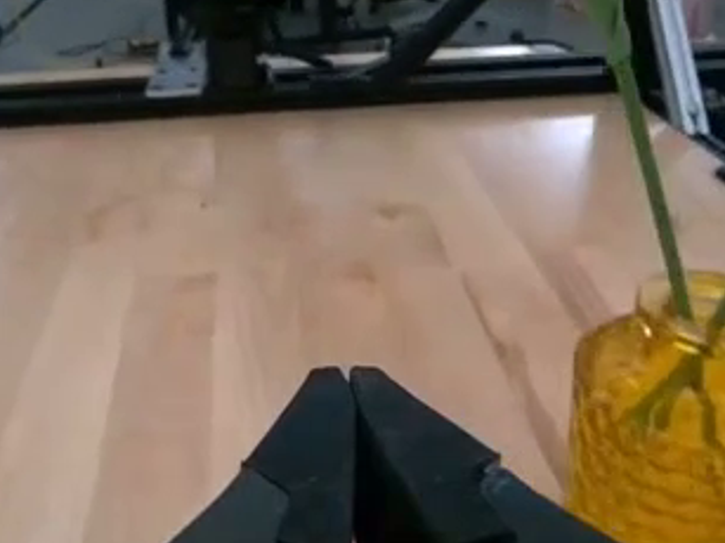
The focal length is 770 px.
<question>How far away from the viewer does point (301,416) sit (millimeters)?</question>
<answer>87</answer>
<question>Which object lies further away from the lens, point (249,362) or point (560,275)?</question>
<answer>point (560,275)</answer>
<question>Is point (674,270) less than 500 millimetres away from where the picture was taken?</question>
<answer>yes</answer>
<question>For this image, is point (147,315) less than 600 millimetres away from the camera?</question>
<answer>yes</answer>
